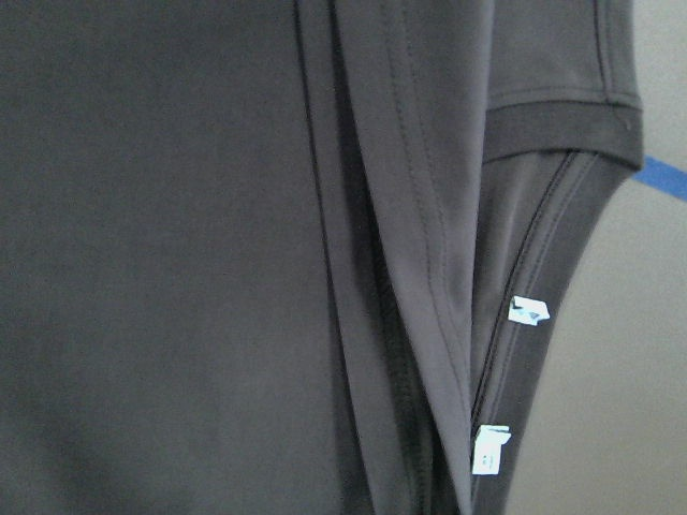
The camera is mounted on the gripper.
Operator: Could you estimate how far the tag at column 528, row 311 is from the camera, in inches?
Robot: That's 7.0 in.
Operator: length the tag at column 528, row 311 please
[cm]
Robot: Roughly 1.5 cm.
